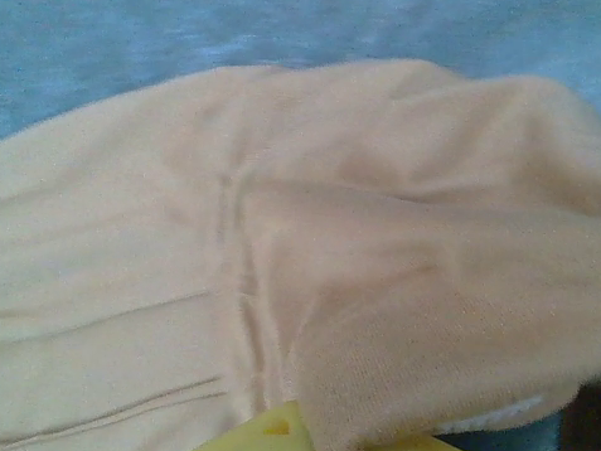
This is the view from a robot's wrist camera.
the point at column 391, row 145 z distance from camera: 18 centimetres
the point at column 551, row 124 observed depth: 16 centimetres
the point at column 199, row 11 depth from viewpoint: 21 centimetres
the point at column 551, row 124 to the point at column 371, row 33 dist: 7 centimetres
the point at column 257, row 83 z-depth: 20 centimetres
